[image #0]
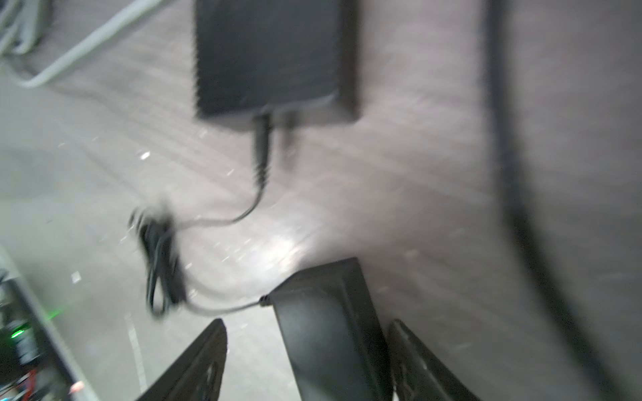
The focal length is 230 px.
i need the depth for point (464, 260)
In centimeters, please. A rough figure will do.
Point (464, 260) appears at a camera distance of 8 centimetres.

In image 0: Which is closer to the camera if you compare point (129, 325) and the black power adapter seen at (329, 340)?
Measured from the camera, the closer of point (129, 325) and the black power adapter seen at (329, 340) is the black power adapter seen at (329, 340).

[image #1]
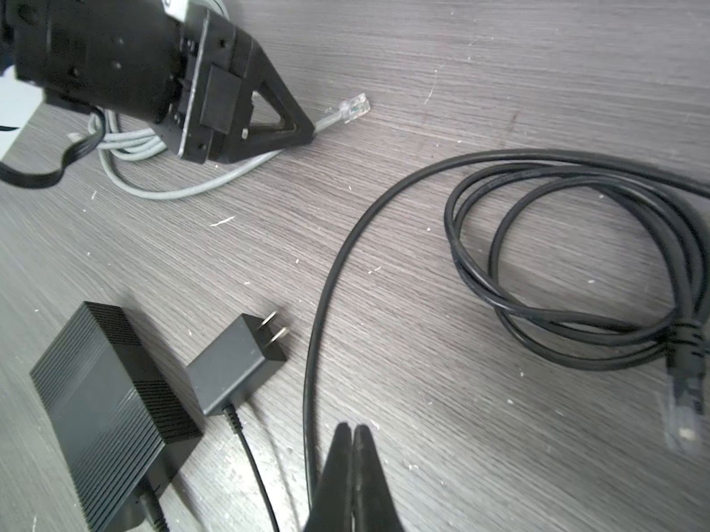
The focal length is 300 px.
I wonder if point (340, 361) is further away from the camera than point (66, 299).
nope

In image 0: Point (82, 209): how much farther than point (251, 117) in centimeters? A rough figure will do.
The difference in camera distance, point (82, 209) minus point (251, 117), is 13 centimetres.

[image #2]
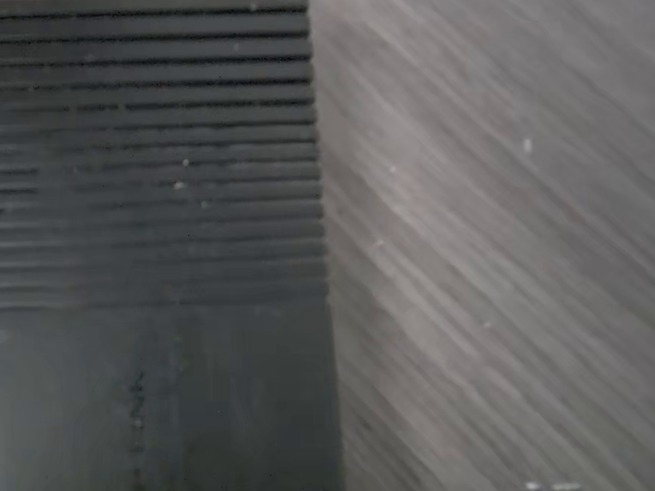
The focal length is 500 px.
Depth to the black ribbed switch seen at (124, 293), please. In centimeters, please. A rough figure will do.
The camera sees the black ribbed switch seen at (124, 293) at a depth of 8 centimetres.

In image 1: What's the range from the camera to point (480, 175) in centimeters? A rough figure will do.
The distance between the lens and point (480, 175) is 18 centimetres.

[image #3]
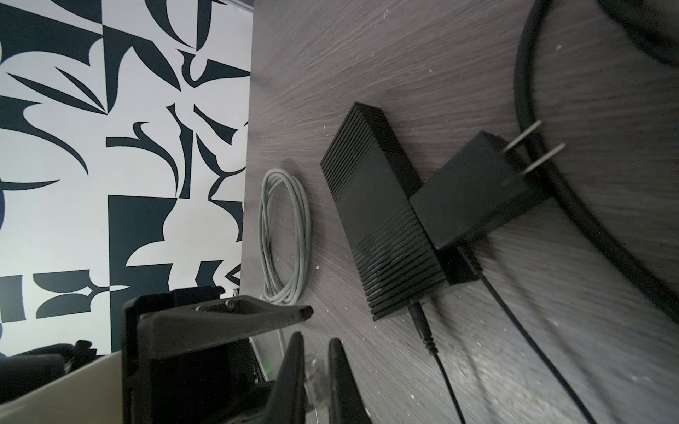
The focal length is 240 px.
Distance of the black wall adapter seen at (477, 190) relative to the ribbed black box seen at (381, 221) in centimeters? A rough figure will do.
Between the ribbed black box seen at (381, 221) and the black wall adapter seen at (477, 190), the distance is 6 centimetres.

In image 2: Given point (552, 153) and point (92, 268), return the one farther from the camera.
Of point (552, 153) and point (92, 268), the more remote from the camera is point (552, 153).

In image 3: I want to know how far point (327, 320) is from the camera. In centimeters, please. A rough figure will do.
The camera is separated from point (327, 320) by 27 centimetres.

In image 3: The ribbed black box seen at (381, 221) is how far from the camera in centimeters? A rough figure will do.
The distance between the lens and the ribbed black box seen at (381, 221) is 16 centimetres.

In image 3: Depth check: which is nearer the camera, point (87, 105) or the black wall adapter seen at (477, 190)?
Comparing point (87, 105) and the black wall adapter seen at (477, 190), the smaller distance from the camera belongs to the black wall adapter seen at (477, 190).

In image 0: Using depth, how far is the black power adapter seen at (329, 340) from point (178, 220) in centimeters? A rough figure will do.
Straight-line distance, the black power adapter seen at (329, 340) to point (178, 220): 12 centimetres.

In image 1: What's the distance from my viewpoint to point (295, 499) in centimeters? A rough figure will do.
Point (295, 499) has a depth from the camera of 17 centimetres.

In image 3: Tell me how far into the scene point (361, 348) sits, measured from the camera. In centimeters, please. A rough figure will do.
Measured from the camera, point (361, 348) is 22 centimetres away.

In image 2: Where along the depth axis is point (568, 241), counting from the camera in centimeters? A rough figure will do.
The distance from the camera to point (568, 241) is 12 centimetres.

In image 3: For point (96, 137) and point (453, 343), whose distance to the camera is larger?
Between point (96, 137) and point (453, 343), the one lying at greater depth is point (96, 137).

